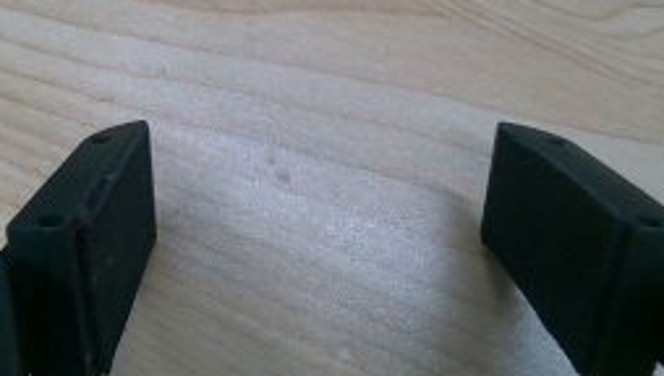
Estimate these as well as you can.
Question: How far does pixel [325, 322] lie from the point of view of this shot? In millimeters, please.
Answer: 100

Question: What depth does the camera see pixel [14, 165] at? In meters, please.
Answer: 0.106

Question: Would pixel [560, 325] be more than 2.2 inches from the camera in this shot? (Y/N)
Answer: Y

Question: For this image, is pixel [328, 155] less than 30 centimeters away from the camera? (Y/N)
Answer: Y

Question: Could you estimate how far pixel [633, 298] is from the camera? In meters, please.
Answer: 0.066

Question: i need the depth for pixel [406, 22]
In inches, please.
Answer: 5.1

